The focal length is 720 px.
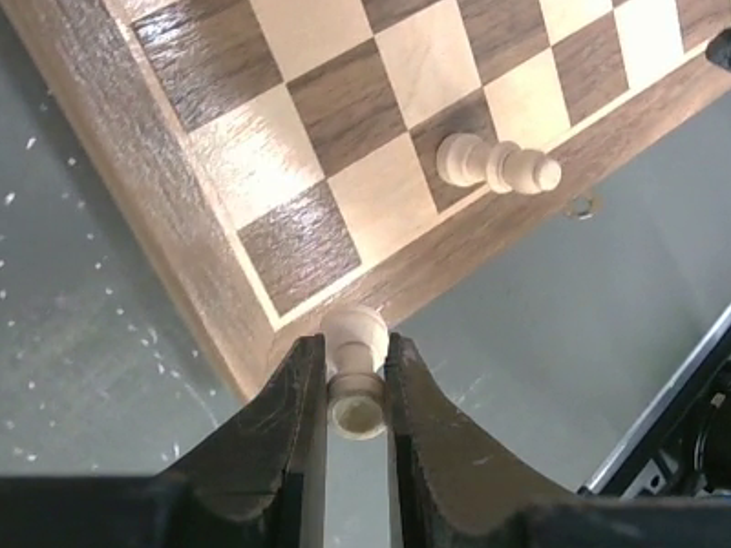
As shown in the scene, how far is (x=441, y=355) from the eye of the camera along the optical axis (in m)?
0.278

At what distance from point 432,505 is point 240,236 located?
139mm

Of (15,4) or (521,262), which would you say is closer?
(15,4)

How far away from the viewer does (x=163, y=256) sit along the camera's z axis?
0.621 feet

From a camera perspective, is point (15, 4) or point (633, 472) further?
point (633, 472)

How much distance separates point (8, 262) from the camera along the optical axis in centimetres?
19.2

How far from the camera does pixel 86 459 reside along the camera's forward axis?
0.217 metres

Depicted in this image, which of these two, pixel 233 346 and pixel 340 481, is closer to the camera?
pixel 233 346

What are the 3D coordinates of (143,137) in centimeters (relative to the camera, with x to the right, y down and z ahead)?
(-5.6, -3.4, 17.7)

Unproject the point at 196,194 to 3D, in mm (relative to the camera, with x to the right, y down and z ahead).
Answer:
(-45, -21, 187)

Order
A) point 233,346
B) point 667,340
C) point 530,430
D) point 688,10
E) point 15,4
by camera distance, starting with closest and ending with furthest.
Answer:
point 15,4 < point 233,346 < point 688,10 < point 530,430 < point 667,340

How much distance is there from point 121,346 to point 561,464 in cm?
21.3

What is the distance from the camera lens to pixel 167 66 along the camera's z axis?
0.175 meters

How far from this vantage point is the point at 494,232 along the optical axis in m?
0.243

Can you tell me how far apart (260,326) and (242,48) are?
0.077 metres

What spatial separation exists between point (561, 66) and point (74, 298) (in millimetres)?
172

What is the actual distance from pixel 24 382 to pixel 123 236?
0.050 m

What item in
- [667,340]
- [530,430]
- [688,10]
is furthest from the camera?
[667,340]

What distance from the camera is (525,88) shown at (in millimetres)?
234

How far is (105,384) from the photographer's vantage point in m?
0.214

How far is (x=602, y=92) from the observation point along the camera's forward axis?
0.252 metres

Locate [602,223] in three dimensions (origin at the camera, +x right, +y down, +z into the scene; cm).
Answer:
(10.1, -2.1, 30.5)

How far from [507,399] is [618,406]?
0.074m
